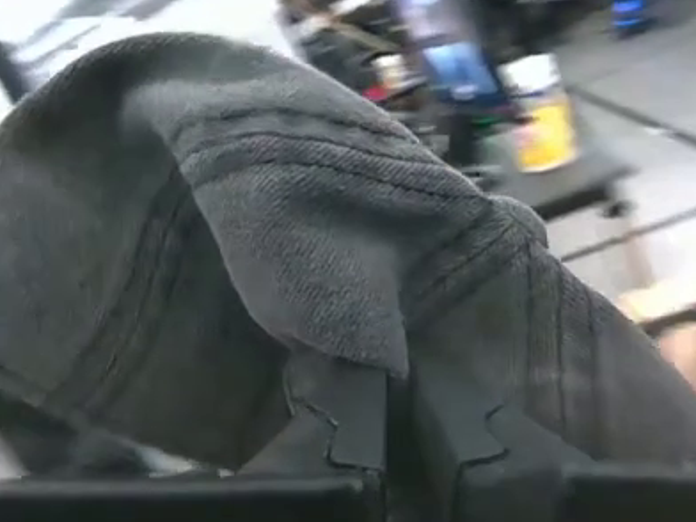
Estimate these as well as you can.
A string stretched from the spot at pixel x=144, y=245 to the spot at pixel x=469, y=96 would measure 117.0 centimetres.
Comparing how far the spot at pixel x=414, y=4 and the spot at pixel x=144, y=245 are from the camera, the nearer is the spot at pixel x=144, y=245.
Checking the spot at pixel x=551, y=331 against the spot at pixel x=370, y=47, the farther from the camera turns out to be the spot at pixel x=370, y=47.
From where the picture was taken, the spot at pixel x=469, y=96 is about 121.2 centimetres away.
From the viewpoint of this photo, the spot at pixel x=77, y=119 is 12.8 centimetres away.
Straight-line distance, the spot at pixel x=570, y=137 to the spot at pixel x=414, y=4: 43.9 centimetres.
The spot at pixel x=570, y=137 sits 117.1 centimetres from the camera.
